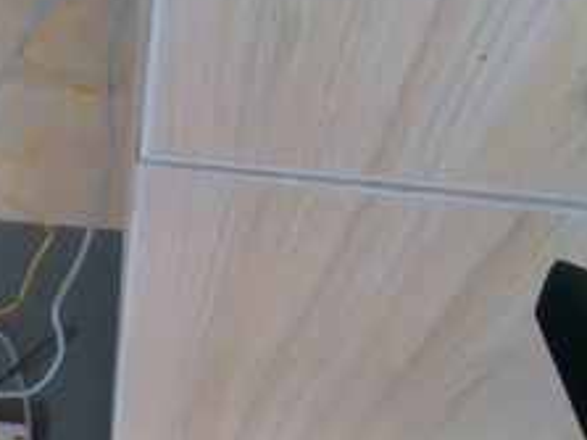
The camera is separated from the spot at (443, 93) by 316 mm.
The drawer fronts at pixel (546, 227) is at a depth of 389 mm.
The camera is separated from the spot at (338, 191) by 364 mm.
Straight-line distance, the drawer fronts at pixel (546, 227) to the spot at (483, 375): 147 mm.
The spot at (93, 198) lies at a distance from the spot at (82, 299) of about 127 mm.
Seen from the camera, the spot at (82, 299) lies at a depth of 1078 mm.
